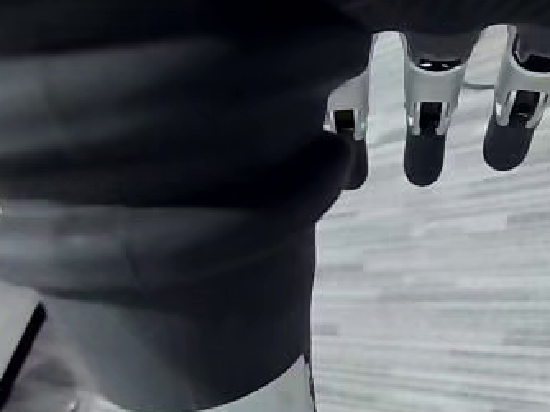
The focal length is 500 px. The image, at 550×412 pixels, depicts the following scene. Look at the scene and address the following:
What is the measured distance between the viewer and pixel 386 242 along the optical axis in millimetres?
884

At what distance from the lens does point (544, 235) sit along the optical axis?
0.67 meters

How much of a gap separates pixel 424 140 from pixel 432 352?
0.60 metres

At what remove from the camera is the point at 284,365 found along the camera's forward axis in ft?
0.21

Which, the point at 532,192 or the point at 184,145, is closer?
the point at 184,145

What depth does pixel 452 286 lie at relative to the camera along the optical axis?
0.73 metres

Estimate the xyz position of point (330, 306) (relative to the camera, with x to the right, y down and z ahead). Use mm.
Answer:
(103, 185, 903)

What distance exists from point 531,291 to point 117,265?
2.305ft

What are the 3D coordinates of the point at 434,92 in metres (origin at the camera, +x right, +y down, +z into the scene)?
(0.049, -0.035, 0.154)

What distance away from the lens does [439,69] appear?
14.2 cm

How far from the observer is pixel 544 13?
0.07 meters

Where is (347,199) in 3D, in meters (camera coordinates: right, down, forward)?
(0.149, -0.013, 1.025)

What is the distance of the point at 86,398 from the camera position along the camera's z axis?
1401 mm

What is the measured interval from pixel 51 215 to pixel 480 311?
72.0cm

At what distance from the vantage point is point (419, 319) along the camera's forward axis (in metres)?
0.75

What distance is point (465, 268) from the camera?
2.414 ft

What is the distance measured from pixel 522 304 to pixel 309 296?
67.3 cm

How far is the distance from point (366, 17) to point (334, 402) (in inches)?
31.58

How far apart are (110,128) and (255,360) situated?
1.19 inches

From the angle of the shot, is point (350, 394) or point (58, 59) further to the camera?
point (350, 394)
